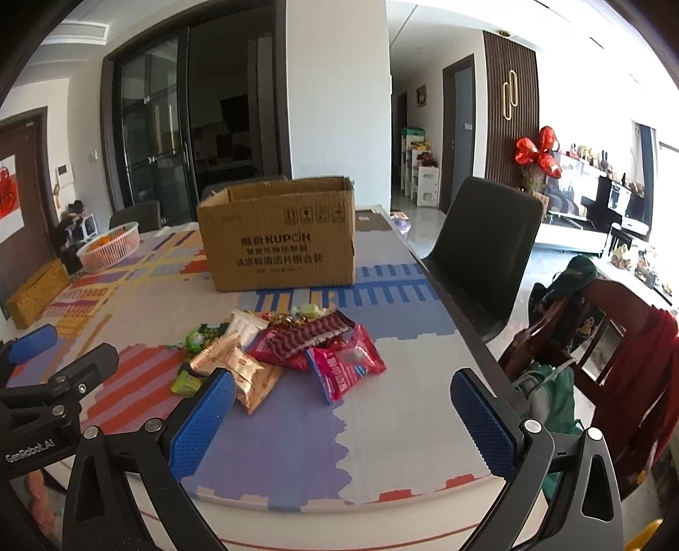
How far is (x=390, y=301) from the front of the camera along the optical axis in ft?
1.243

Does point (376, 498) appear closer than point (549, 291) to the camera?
Yes

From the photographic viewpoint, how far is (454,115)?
273.2 cm

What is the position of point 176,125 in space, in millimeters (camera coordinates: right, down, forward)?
(-1168, -1166, 1272)

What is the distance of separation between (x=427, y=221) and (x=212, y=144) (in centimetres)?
323.9

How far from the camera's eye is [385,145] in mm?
1376

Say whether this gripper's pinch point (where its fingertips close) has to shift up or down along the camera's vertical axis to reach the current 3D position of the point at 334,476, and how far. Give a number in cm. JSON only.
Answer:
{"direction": "down", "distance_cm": 11.2}

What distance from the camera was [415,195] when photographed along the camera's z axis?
11.856 ft

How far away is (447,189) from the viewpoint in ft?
10.917

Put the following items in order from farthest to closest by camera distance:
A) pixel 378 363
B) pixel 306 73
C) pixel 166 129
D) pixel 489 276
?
pixel 166 129, pixel 306 73, pixel 489 276, pixel 378 363

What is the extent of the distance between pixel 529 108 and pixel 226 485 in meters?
3.182

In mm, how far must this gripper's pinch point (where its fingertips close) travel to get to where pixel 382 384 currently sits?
145

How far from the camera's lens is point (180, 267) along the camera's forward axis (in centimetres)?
51.3

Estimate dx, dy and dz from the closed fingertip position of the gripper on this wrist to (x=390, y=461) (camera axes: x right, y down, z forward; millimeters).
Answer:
(38, 105, 53)

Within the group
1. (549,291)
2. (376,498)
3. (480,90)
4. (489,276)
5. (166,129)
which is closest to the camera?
(376,498)

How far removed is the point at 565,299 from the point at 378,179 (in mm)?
1352

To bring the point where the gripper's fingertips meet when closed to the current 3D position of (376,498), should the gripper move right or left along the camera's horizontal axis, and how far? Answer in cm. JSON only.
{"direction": "right", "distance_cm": 2.4}

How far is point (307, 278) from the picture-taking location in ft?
1.316

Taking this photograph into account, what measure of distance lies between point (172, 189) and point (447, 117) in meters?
3.359

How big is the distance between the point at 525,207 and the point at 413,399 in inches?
24.90

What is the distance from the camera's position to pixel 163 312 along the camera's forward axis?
1.206 feet

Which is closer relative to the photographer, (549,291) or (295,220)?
(295,220)

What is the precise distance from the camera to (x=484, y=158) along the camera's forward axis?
2.057 m

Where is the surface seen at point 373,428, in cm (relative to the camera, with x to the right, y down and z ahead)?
(2.7, 12.3, 21.3)

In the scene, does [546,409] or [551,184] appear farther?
[551,184]

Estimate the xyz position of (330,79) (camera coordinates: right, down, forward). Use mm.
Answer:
(-75, -1226, 1134)

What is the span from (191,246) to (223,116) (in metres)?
3.492
